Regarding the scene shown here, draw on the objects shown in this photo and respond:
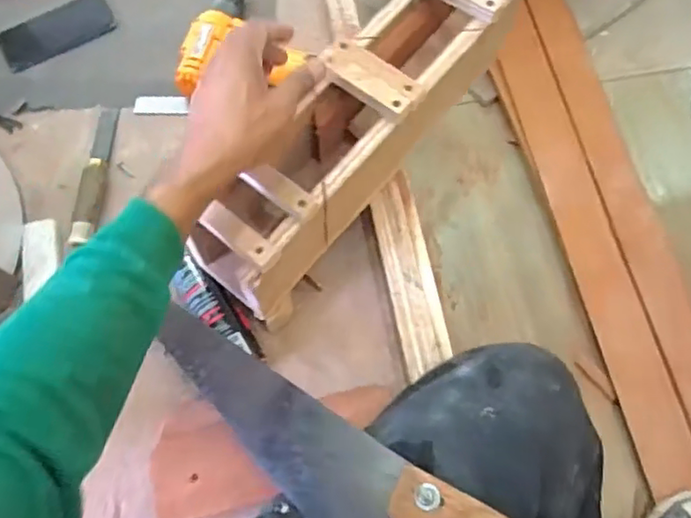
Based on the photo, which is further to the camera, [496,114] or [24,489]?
[496,114]

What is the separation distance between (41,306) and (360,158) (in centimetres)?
30.2

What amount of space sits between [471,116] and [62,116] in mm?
748

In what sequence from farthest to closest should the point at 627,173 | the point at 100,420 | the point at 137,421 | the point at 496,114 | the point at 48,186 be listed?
the point at 496,114 → the point at 627,173 → the point at 48,186 → the point at 137,421 → the point at 100,420

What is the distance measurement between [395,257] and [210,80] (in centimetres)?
27.6

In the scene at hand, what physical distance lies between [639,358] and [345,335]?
21.43 inches

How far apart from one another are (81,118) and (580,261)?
0.792 meters

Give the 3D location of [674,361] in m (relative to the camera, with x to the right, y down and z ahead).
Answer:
(0.507, 0.158, 0.951)

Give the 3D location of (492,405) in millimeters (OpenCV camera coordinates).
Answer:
(119, 120, 496)

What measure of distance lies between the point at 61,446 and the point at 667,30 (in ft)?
4.283

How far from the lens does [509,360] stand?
0.528 meters

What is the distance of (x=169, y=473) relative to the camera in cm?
59.3

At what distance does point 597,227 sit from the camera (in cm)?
100.1

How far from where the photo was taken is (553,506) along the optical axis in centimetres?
49.3

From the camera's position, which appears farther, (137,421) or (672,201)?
(672,201)

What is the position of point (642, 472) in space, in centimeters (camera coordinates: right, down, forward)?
(44.5, 32.1, 92.6)

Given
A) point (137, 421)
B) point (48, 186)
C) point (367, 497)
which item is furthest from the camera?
point (48, 186)

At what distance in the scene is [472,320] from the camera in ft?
3.348

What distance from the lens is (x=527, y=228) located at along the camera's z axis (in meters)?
1.074

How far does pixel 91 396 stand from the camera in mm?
387

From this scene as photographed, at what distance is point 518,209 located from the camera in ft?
3.579

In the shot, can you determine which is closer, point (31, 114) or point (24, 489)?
point (24, 489)

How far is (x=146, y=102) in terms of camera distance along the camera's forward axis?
2.476 feet
